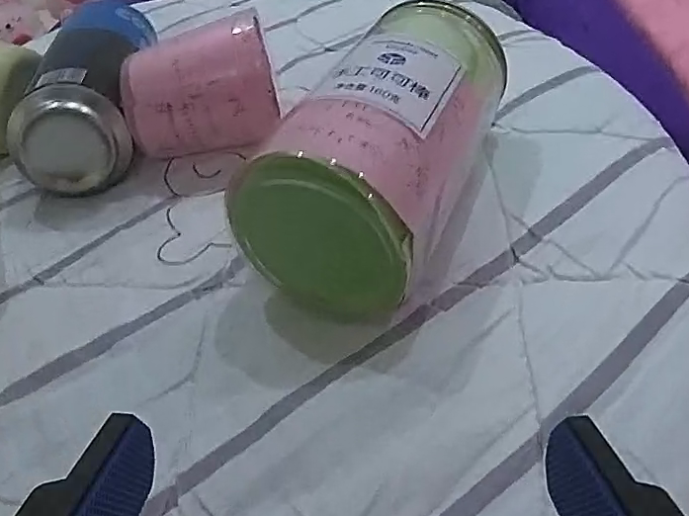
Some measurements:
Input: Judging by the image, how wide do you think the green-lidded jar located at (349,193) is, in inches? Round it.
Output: 2 inches
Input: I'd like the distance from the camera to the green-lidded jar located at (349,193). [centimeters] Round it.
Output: The camera is 17 centimeters from the green-lidded jar located at (349,193).
